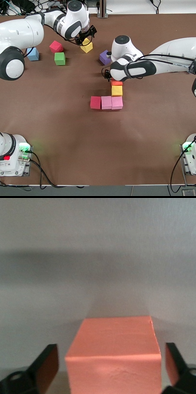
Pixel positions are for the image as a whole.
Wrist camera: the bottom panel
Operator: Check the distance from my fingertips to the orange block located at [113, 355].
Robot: about 4.8 cm
